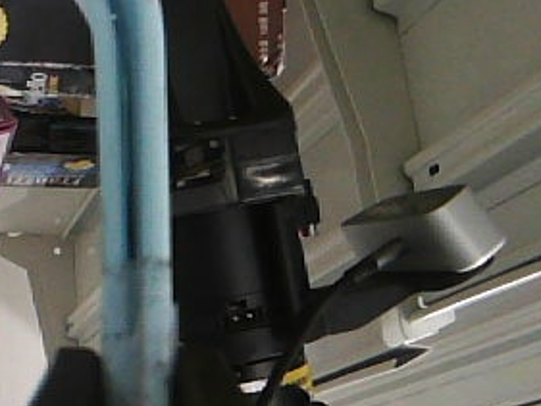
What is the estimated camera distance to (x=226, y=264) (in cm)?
32.8

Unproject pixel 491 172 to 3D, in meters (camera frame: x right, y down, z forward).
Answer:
(0.105, -0.015, 0.479)

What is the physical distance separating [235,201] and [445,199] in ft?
0.274

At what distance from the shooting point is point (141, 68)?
4.03 inches

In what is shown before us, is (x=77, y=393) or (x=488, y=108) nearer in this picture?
(x=77, y=393)

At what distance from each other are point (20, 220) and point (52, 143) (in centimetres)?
54.5

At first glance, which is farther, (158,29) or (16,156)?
(16,156)

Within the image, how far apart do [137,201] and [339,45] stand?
1.486ft

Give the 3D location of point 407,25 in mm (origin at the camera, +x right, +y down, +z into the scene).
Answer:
(77, -101, 555)

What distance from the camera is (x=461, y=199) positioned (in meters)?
0.348

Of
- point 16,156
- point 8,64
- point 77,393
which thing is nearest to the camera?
point 77,393

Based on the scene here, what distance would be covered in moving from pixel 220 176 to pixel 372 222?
8.5 centimetres

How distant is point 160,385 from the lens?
104 millimetres

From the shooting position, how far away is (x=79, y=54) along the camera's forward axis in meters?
0.326

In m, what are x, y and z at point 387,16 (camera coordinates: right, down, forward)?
(0.067, -0.108, 0.564)

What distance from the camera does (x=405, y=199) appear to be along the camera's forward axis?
1.240ft

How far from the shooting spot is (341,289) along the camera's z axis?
35.0 centimetres

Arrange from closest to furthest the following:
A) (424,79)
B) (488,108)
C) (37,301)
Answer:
(488,108) → (424,79) → (37,301)

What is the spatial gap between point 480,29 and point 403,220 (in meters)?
0.178

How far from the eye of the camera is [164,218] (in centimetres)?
10.5

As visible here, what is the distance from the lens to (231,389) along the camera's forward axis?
10.6 centimetres

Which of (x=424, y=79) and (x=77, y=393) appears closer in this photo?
(x=77, y=393)

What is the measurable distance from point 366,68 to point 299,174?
23.2cm
